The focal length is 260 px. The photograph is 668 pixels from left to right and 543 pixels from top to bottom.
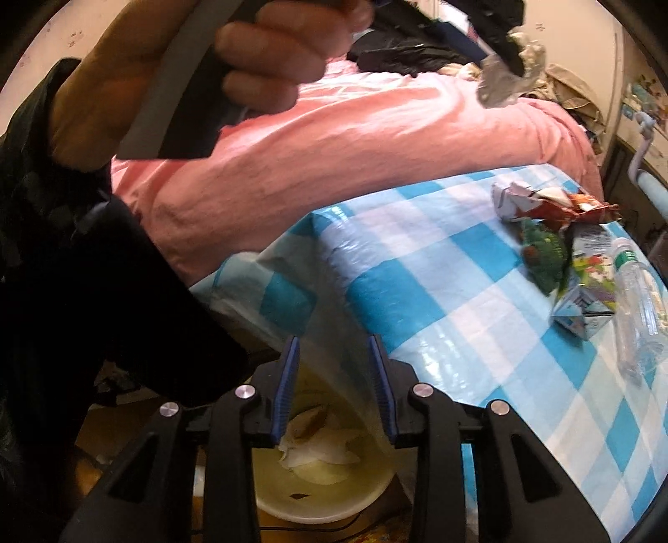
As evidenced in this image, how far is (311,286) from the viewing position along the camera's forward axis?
261 millimetres

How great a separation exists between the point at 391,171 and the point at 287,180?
11.5cm

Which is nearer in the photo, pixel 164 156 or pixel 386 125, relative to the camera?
pixel 164 156

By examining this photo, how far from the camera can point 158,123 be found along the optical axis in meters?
0.06

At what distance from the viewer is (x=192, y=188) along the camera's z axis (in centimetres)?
22.1

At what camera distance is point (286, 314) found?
0.27 meters

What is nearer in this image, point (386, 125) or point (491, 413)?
point (491, 413)

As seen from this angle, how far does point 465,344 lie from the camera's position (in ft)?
0.46

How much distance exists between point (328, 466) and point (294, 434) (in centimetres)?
9.4

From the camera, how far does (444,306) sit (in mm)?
157

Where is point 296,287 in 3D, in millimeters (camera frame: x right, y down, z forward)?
(-38, 7, 263)

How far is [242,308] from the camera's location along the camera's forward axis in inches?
10.85

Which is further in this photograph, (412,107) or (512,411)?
(412,107)

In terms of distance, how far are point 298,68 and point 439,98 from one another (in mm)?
456

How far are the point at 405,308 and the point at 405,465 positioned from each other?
0.13 meters

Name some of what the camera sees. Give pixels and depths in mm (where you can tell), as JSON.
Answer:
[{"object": "pale bin", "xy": [326, 489], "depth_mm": 353}, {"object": "flattened carton", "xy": [589, 288]}, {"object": "green wrapper", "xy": [545, 255], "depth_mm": 156}]

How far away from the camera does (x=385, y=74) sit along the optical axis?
640 mm

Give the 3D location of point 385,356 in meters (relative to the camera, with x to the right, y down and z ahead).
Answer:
(0.021, 0.030, 0.099)
